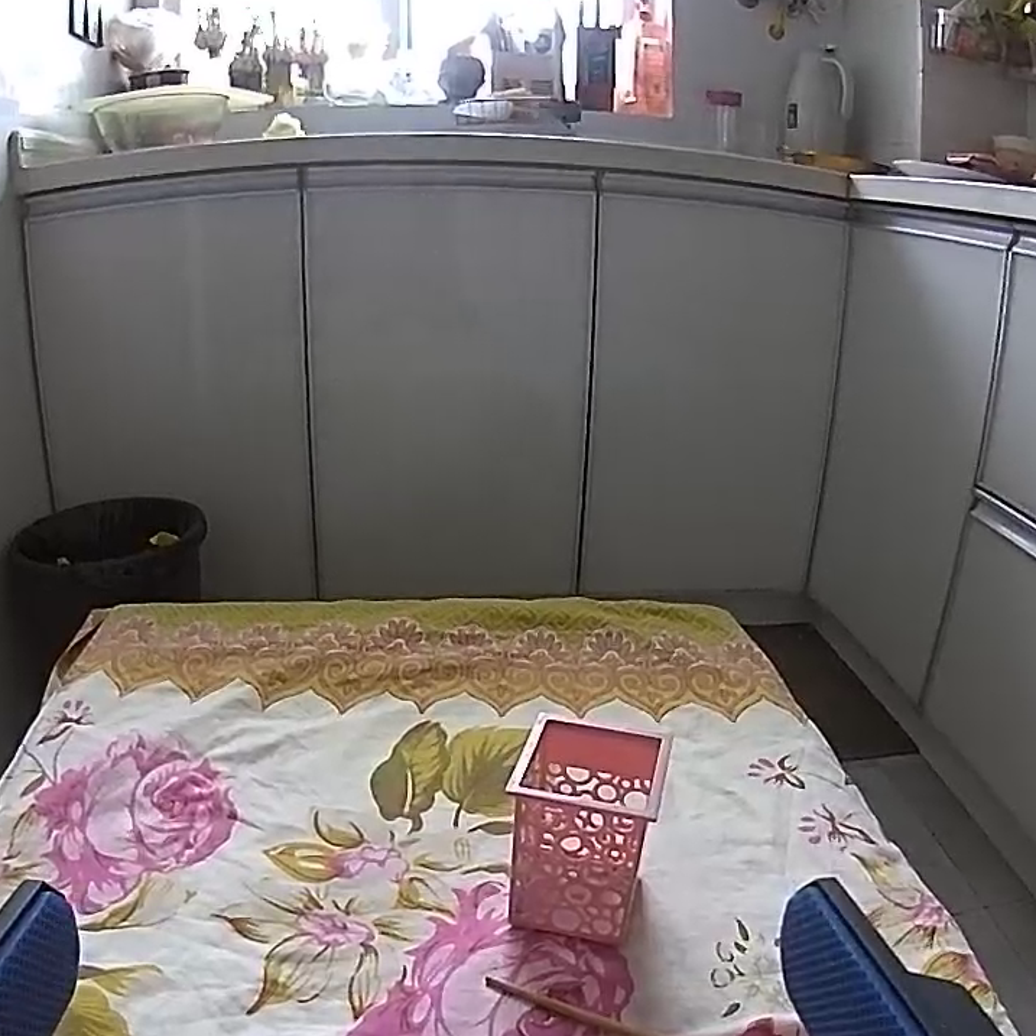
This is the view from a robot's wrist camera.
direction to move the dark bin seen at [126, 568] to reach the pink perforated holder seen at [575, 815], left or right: right
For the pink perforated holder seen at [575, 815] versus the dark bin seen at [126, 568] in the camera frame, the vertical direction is down.
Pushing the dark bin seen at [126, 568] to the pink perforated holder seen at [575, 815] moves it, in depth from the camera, closer
